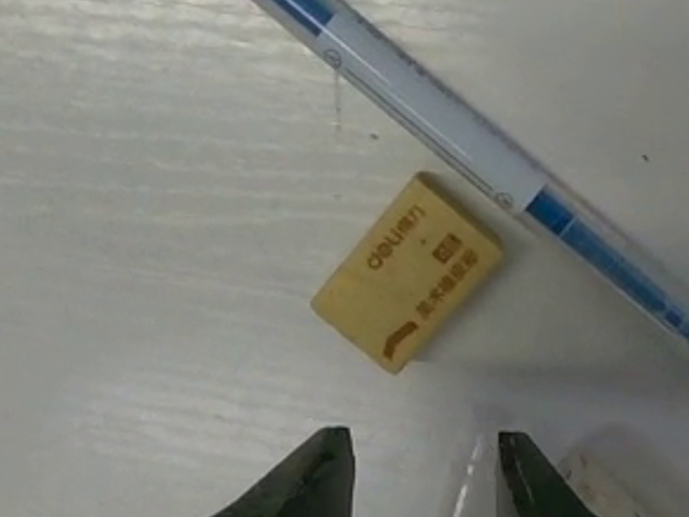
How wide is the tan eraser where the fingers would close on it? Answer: 0.9 inches
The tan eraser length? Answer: 1.3 inches
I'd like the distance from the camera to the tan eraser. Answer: 6.7 inches
